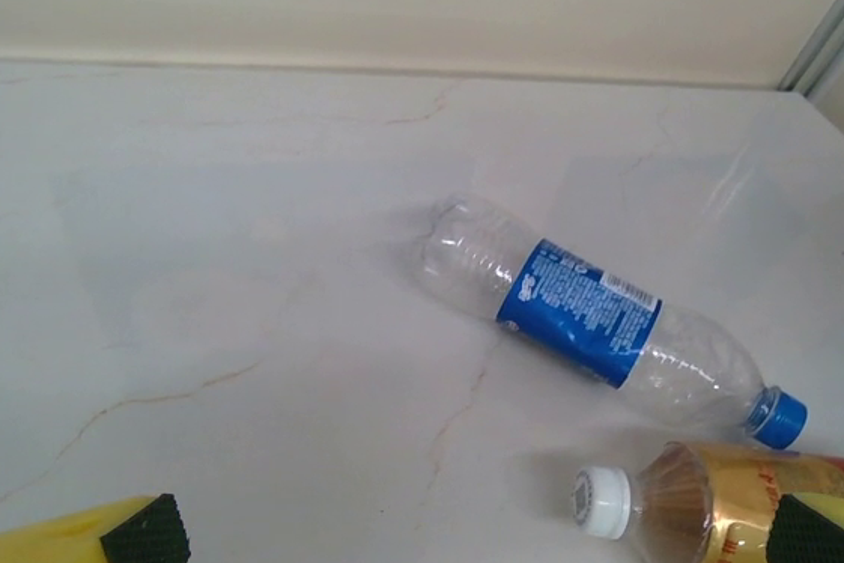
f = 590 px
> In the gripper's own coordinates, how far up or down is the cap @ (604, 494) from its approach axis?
Down by 4.3 inches
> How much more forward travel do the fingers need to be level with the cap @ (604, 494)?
4.8 inches
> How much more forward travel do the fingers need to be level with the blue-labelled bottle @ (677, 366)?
7.6 inches
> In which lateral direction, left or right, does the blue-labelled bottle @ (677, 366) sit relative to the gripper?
Right
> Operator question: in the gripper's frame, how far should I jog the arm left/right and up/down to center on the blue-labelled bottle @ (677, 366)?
Right by 4.3 inches and down by 3.5 inches
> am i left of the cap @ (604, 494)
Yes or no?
Yes
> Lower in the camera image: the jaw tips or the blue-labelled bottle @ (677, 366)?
The jaw tips
